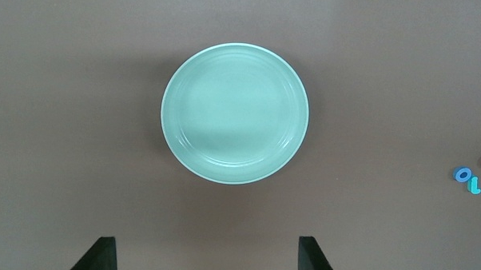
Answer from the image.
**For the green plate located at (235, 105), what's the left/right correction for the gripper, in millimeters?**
right: 20 mm

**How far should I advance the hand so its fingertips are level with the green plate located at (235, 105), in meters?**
about 0.274 m

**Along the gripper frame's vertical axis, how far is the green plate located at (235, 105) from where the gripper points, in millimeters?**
up: 68 mm

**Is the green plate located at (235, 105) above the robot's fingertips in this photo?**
yes

